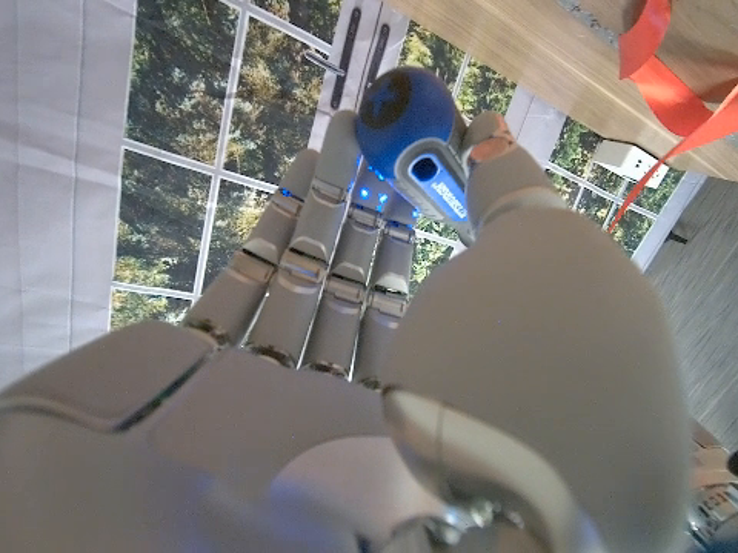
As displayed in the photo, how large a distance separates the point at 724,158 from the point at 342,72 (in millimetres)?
619

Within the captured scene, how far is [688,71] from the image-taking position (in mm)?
341

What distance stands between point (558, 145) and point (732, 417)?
1.60m

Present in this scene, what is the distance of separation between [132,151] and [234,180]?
12.9 cm

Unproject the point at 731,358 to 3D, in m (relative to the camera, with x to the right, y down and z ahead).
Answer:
(1.589, 0.335, 1.461)

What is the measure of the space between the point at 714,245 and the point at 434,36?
1837mm

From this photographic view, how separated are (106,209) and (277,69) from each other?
301 mm

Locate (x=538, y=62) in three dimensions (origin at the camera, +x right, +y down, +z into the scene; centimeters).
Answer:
(23.6, -27.5, 48.0)

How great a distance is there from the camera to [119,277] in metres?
0.53

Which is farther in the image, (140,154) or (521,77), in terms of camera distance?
(521,77)

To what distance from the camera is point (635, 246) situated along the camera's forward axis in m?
0.88

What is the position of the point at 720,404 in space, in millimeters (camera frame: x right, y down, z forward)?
(1554, 526, 1467)

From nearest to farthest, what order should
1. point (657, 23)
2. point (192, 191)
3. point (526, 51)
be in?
point (657, 23)
point (526, 51)
point (192, 191)

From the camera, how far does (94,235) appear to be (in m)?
0.50

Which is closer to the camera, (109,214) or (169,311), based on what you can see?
(109,214)

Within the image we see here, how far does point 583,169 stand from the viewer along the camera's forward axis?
0.76 m

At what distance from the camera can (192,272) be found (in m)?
0.56

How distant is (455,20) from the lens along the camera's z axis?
458 millimetres

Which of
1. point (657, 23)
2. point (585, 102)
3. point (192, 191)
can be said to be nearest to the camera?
point (657, 23)

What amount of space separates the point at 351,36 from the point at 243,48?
0.15 meters

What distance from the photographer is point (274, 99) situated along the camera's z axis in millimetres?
498

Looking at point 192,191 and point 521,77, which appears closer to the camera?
point 192,191

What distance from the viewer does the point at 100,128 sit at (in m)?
0.46
